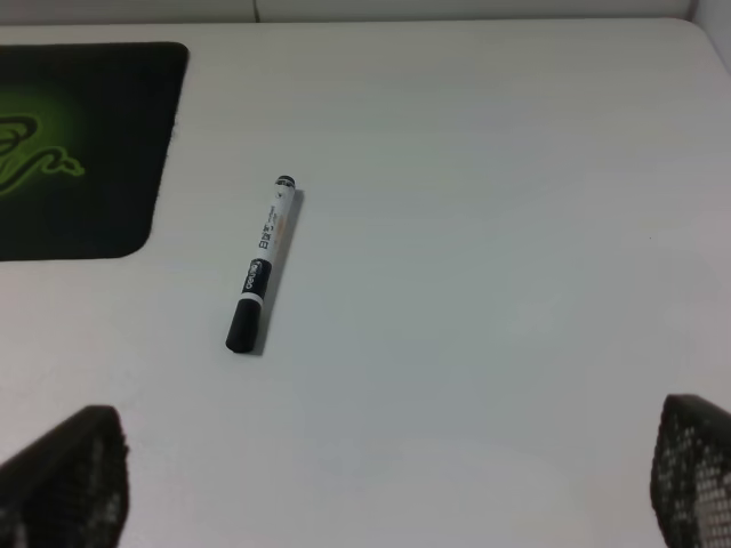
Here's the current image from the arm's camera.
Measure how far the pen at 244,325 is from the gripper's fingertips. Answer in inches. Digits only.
12.0

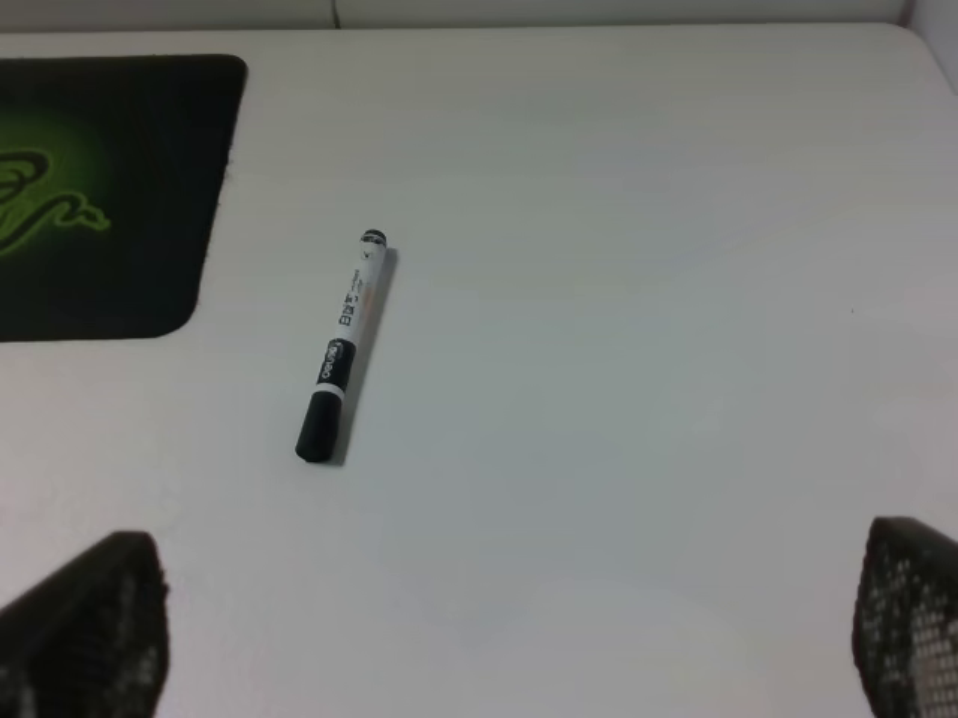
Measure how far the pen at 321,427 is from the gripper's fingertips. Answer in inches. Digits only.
12.0

